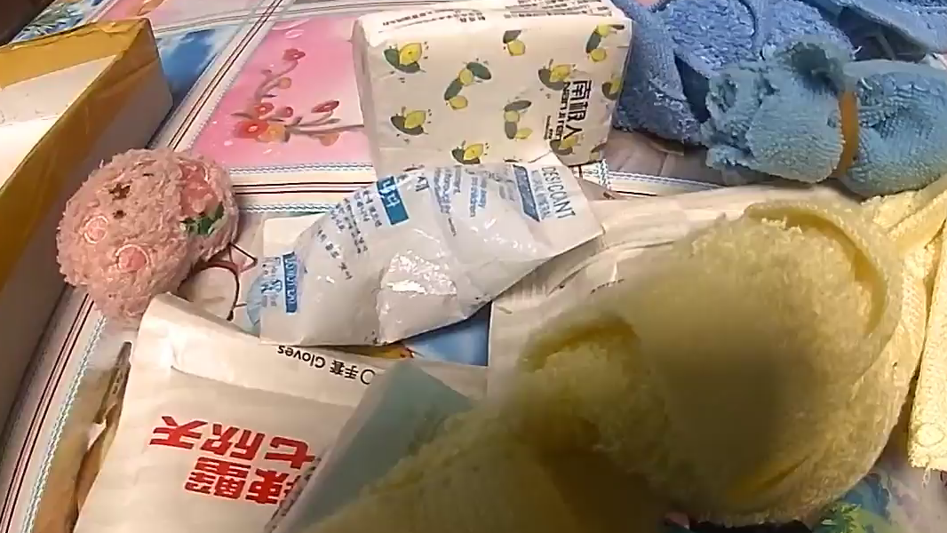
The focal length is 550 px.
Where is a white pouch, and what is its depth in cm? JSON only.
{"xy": [418, 249], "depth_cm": 11.8}
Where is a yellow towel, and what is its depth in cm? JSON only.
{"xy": [768, 365], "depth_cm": 6.2}
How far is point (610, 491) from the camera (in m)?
0.067
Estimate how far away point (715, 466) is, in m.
0.063
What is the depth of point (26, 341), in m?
0.130
